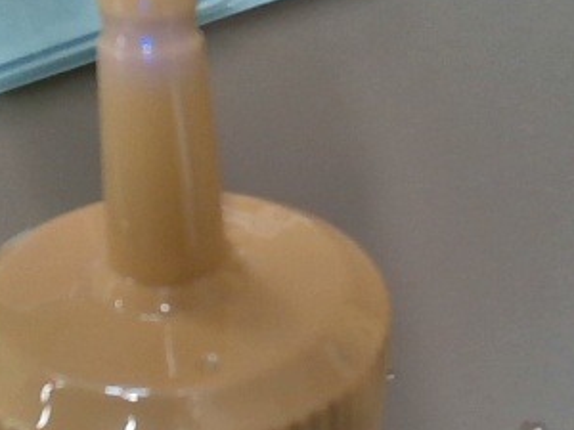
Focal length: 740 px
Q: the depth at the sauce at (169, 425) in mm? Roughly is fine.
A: In camera coordinates, the sauce at (169, 425) has a depth of 65 millimeters.
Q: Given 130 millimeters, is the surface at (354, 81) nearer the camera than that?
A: Nope
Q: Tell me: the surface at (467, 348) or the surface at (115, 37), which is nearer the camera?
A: Between the surface at (467, 348) and the surface at (115, 37), the lens is nearest to the surface at (115, 37).
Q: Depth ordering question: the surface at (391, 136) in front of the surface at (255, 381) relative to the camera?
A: Nope
